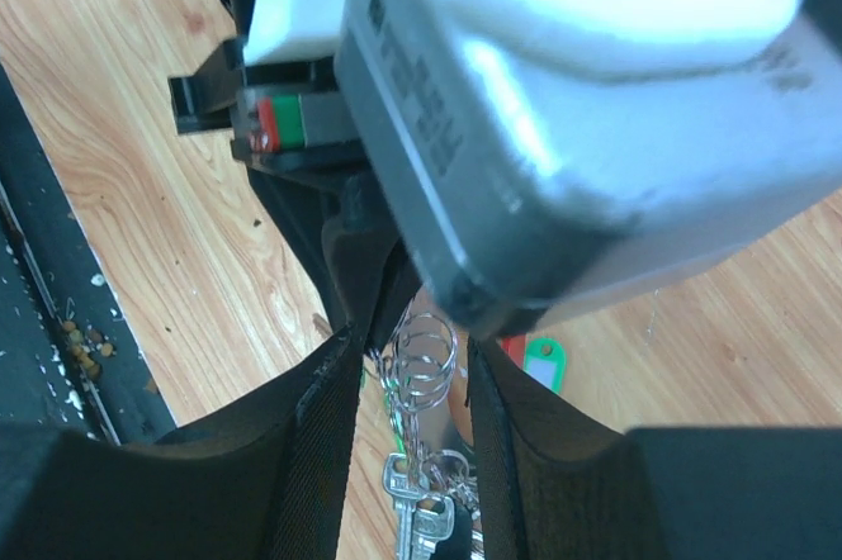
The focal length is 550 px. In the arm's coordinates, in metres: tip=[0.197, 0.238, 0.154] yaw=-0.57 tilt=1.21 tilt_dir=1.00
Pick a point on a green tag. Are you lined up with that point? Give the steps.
Green tag: pixel (545, 356)
Going straight down, the gripper lands at: (413, 335)
Offset right in the picture ≈ 0.066 m
Offset up in the picture ≈ 0.019 m (measured in the arm's xy plane; from this camera angle, the point appears below the landing spot)
Picture right, in the arm's axes = (cos(yaw), sin(yaw)) = (cos(-0.57), sin(-0.57)) = (0.842, -0.540)
Picture up, in the arm's axes = (-sin(yaw), cos(yaw)) = (0.540, 0.842)
Move = offset right × picture right + offset up × picture up = 0.066 × (0.842, -0.540) + 0.019 × (0.540, 0.842) = (0.066, -0.020) m
Goal = tip + move = (0.197, 0.238) + (0.066, -0.020) = (0.263, 0.218) m
Distance to move = √(0.066² + (-0.020)²) = 0.069 m
Lined up (within 0.02 m)? 0.069 ≥ 0.02, so no
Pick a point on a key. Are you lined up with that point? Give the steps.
Key: pixel (434, 523)
Going straight down, the gripper lands at: (413, 335)
Offset right in the picture ≈ 0.008 m
Offset up in the picture ≈ -0.059 m
Picture right, in the arm's axes = (cos(yaw), sin(yaw)) = (cos(-0.57), sin(-0.57)) = (0.842, -0.540)
Picture up, in the arm's axes = (-sin(yaw), cos(yaw)) = (0.540, 0.842)
Move = offset right × picture right + offset up × picture up = 0.008 × (0.842, -0.540) + (-0.059) × (0.540, 0.842) = (-0.025, -0.054) m
Goal = tip + move = (0.197, 0.238) + (-0.025, -0.054) = (0.172, 0.184) m
Distance to move = √((-0.025)² + (-0.054)²) = 0.060 m
Lined up (within 0.02 m)? 0.060 ≥ 0.02, so no
